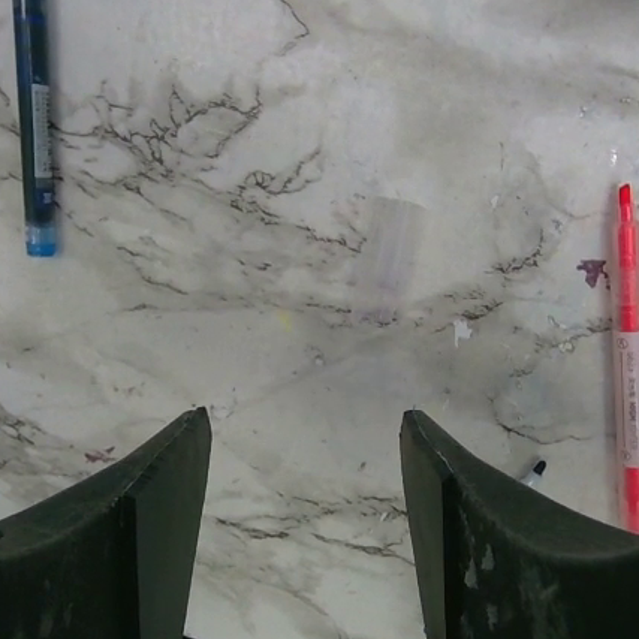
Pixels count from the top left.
[request] What's the sideways direction that gets the gripper clear of the red-pink pen @ (629,273)?
[reply] left
[request] On the screen, to get to the dark blue pen @ (38,108), which vertical direction does the red-pink pen @ (629,273) need to take?
[reply] up
[request] is the dark blue pen @ (38,108) on the right or left of the robot hand in this shot?
[reply] left
